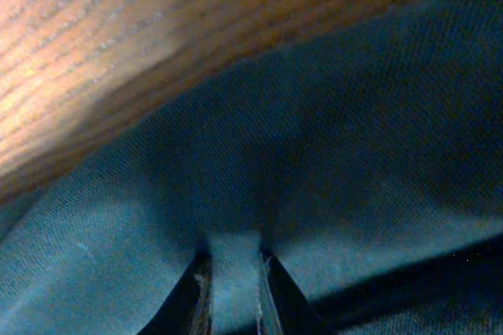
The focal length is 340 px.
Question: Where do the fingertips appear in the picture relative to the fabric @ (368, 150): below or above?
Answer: Below.

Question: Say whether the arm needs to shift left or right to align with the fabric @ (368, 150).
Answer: Right.

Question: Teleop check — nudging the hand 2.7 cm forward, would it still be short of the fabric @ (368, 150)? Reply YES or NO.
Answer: NO.

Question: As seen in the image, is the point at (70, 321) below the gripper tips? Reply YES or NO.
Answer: YES.

